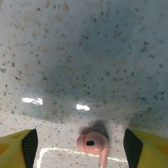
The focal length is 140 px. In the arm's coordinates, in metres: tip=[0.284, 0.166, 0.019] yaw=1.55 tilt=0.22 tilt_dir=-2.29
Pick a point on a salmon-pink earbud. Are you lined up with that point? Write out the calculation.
Salmon-pink earbud: at (93, 144)
Going straight down, the gripper lands at: (82, 127)
Offset right in the picture ~ 0.010 m
Offset up in the picture ~ -0.004 m
Picture right, in the arm's axes = (cos(yaw), sin(yaw)) = (cos(1.55), sin(1.55)) = (0.021, 1.000)
Picture up, in the arm's axes = (-sin(yaw), cos(yaw)) = (-1.000, 0.021)
Move = offset right * picture right + offset up * picture up = 0.010 * (0.021, 1.000) + (-0.004) * (-1.000, 0.021) = (0.004, 0.010) m
Target = tip + move = (0.284, 0.166) + (0.004, 0.010) = (0.288, 0.176) m
Length of the move = sqrt(0.004**2 + 0.010**2) = 0.011 m
Lined up (within 0.02 m)? 0.011 < 0.02, so yes
